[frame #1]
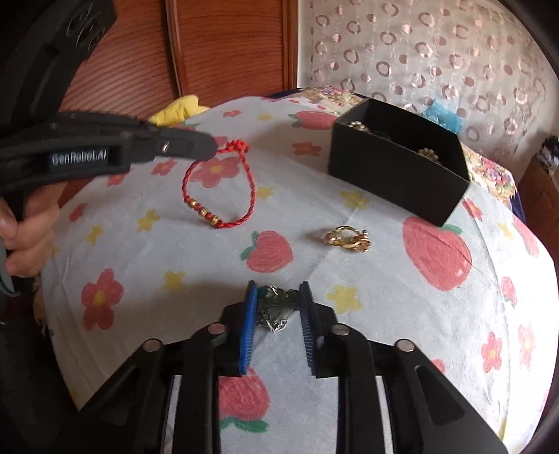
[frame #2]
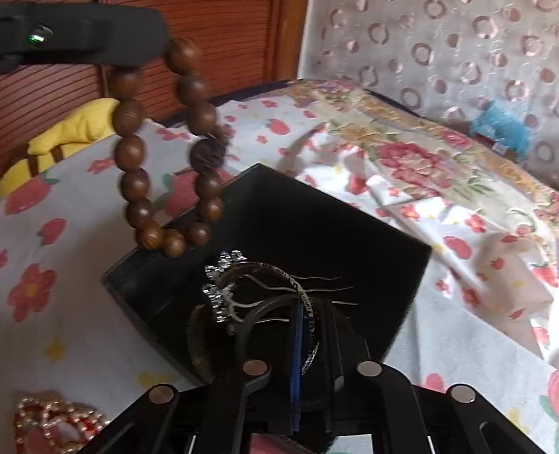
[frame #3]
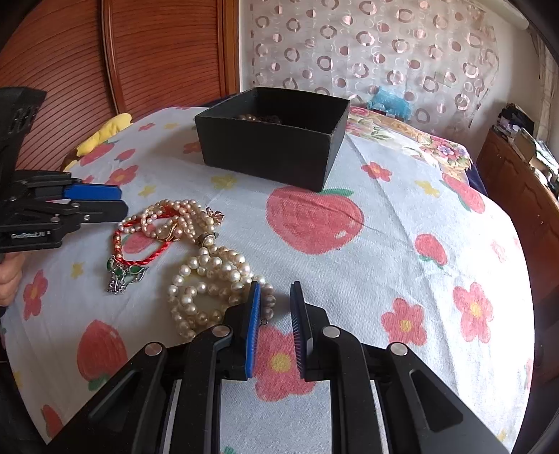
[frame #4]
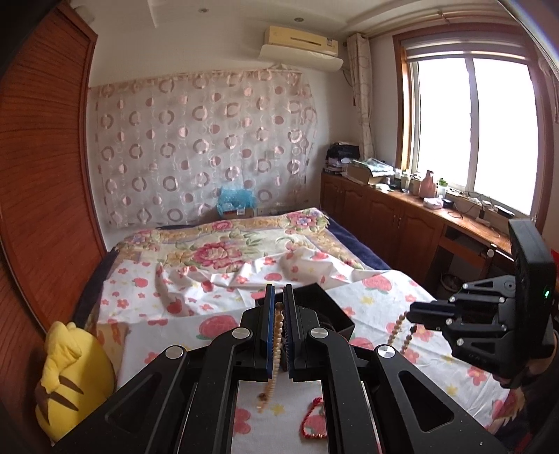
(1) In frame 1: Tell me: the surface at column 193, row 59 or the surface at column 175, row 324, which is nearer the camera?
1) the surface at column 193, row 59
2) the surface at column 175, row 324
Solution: 2
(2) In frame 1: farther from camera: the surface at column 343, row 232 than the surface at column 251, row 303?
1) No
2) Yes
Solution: 2
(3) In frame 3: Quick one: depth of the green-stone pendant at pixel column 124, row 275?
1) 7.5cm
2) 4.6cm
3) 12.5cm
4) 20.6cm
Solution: 3
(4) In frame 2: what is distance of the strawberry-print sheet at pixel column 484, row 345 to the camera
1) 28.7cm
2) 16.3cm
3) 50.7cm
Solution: 2
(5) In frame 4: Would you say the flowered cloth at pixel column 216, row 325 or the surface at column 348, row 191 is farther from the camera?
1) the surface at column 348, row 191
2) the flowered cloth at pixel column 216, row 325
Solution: 1
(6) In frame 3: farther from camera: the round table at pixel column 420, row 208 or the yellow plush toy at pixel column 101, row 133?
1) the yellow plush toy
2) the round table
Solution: 1
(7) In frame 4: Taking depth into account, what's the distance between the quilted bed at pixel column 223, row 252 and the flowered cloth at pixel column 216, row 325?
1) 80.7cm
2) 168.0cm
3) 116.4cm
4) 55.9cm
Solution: 1
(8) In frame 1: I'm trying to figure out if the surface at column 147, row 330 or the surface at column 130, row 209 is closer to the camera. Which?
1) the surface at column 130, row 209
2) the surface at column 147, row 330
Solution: 2
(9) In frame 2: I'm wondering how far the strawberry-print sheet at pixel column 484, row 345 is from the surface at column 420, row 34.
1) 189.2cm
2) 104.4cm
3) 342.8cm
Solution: 1
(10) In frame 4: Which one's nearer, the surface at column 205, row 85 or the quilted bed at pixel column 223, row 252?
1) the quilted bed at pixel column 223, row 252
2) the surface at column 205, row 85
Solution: 1
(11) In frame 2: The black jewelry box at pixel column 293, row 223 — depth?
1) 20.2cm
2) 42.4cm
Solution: 1
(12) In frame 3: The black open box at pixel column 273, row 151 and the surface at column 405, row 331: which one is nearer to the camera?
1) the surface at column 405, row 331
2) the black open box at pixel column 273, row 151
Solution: 1
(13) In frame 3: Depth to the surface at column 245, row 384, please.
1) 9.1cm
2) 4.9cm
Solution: 1
